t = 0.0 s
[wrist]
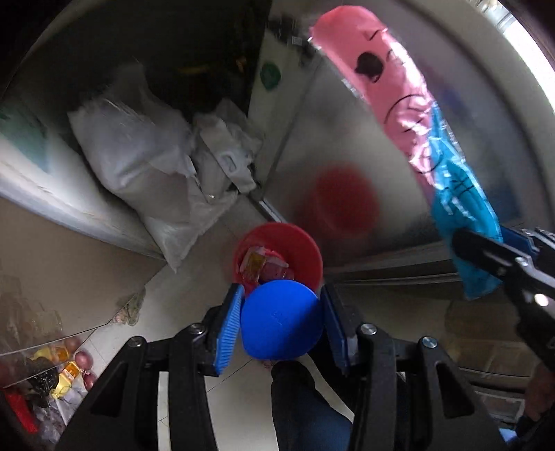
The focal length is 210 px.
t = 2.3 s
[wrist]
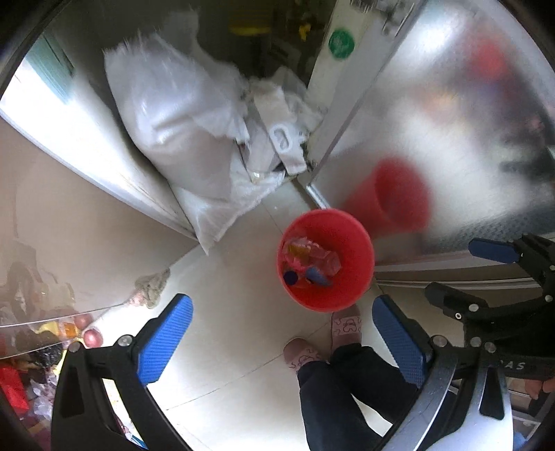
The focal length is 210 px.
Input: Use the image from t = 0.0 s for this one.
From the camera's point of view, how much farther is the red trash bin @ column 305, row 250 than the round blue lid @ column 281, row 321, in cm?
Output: 46.7 centimeters
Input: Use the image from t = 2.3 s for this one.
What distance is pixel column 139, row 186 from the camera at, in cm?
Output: 25.2 centimeters
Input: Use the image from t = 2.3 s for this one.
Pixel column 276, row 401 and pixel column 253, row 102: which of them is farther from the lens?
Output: pixel column 276, row 401
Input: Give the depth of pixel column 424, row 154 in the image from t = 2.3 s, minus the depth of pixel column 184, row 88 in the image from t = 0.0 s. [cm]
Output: -8.6 centimeters
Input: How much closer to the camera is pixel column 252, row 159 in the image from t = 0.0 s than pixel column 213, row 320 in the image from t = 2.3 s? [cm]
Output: 8.9 centimeters
